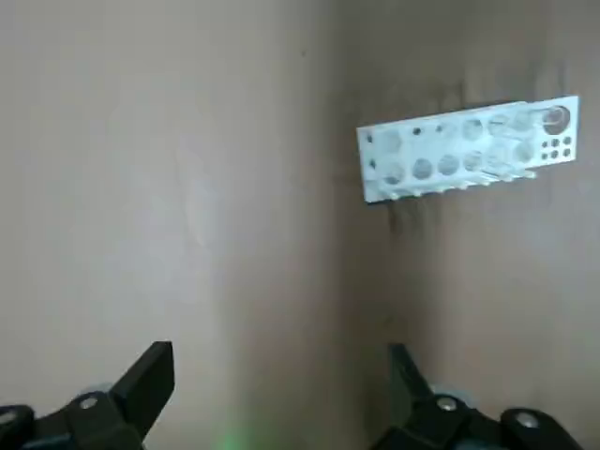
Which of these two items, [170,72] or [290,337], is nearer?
[170,72]

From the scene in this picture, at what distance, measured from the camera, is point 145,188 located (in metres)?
0.485

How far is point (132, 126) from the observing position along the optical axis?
462mm

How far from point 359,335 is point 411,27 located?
0.428 metres

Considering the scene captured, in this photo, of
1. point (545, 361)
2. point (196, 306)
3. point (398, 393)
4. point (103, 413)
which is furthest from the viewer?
point (545, 361)

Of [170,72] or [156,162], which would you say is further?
[156,162]

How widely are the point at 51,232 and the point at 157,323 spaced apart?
0.193 m

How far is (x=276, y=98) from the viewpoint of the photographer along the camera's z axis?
1.513ft

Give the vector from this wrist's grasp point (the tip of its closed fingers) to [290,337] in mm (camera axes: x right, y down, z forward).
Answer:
(-9, 115, 400)

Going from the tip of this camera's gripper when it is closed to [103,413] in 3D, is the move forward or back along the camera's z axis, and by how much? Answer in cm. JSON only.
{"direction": "back", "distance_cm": 6.4}

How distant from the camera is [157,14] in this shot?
1.411 ft

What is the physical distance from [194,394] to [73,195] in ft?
1.138

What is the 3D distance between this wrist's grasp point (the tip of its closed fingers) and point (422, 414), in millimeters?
75

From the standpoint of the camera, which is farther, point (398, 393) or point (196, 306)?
point (196, 306)

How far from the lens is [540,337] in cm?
57.0

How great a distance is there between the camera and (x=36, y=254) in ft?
1.654

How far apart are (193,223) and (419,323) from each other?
0.367 meters

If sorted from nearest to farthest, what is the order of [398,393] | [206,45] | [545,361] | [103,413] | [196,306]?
[103,413] → [398,393] → [206,45] → [196,306] → [545,361]

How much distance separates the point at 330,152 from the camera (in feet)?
1.583

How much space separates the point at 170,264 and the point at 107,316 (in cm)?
12.6

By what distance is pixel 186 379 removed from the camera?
1.854ft

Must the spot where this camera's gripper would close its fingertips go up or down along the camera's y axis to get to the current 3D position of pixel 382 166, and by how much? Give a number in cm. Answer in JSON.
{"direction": "up", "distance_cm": 12.0}

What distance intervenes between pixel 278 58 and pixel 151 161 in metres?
0.211

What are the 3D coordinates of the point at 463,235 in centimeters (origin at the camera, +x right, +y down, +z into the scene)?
(23.3, 0.8, 52.1)

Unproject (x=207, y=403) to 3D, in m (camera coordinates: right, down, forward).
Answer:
(-0.150, 0.278, 0.578)

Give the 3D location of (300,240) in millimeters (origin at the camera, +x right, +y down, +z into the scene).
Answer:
(-2, 15, 516)

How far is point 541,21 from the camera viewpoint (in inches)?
17.52
